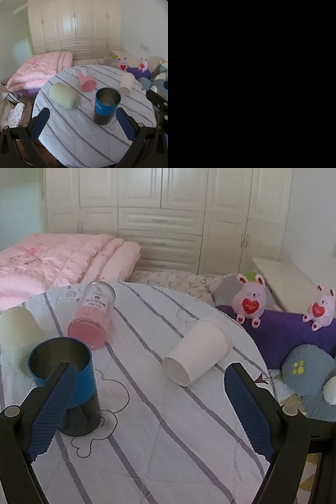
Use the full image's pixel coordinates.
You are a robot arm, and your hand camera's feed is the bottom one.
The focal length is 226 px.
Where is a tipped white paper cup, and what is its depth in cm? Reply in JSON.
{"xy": [196, 356], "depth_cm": 29.1}
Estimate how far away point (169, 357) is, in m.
0.294
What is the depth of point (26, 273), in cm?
96.8
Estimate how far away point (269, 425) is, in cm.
6.4
